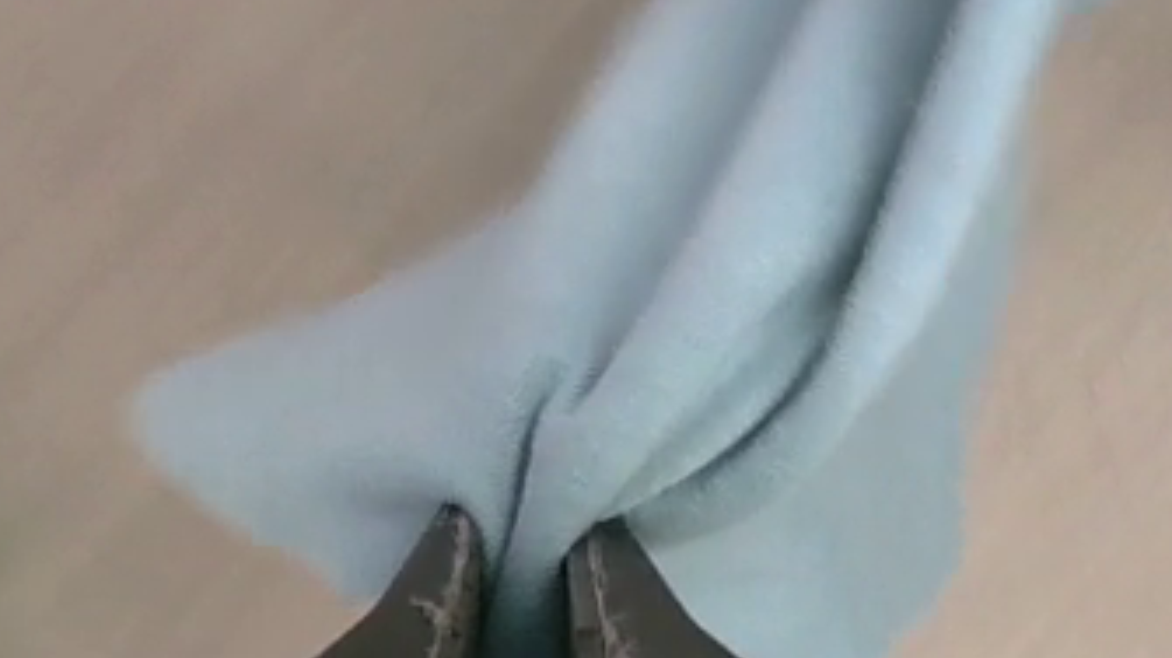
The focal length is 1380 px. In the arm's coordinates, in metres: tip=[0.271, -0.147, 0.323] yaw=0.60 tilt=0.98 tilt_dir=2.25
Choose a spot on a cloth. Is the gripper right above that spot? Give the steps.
Cloth: at (718, 341)
Where the gripper would land: (657, 503)
Offset right in the picture: about 0.021 m
Offset up in the picture: about 0.020 m
Picture right, in the arm's axes = (cos(yaw), sin(yaw)) = (cos(0.60), sin(0.60)) = (0.825, 0.565)
Picture up, in the arm's axes = (-sin(yaw), cos(yaw)) = (-0.565, 0.825)
Move = offset right * picture right + offset up * picture up = 0.021 * (0.825, 0.565) + 0.020 * (-0.565, 0.825) = (0.006, 0.028) m
Target = tip + move = (0.271, -0.147) + (0.006, 0.028) = (0.277, -0.119) m
Distance to move = sqrt(0.006^2 + 0.028^2) = 0.029 m
Lined up (within 0.02 m)? 0.029 >= 0.02, so no
